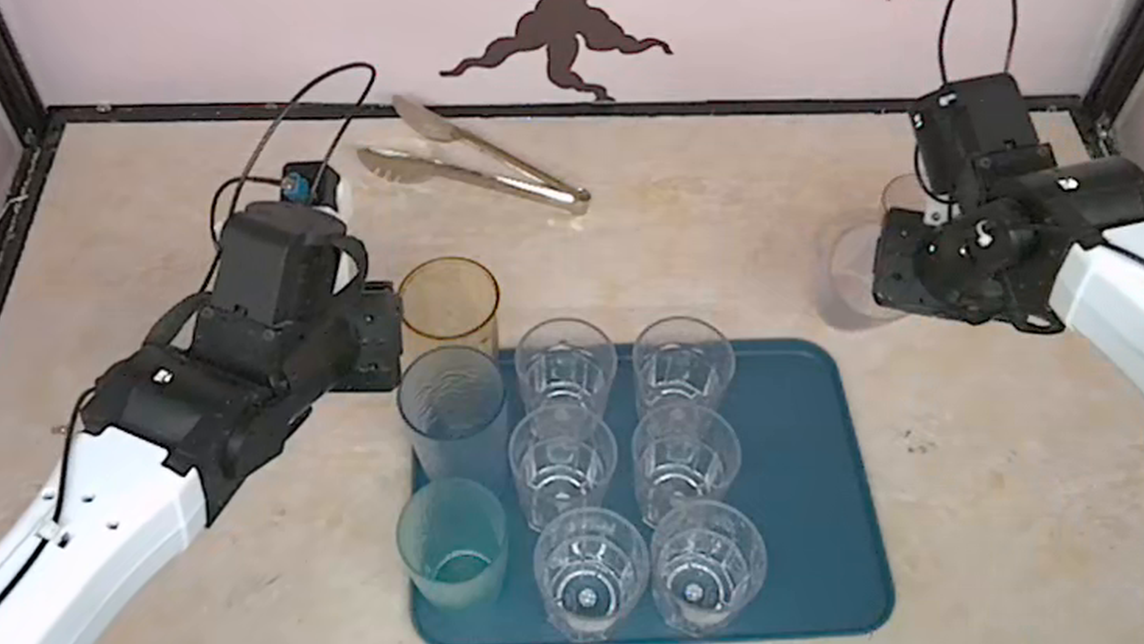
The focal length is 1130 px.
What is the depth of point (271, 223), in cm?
60.2
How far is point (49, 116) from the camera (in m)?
1.260
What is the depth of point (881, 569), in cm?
89.9
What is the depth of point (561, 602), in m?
0.884
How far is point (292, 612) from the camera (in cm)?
89.2
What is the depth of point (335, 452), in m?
0.979
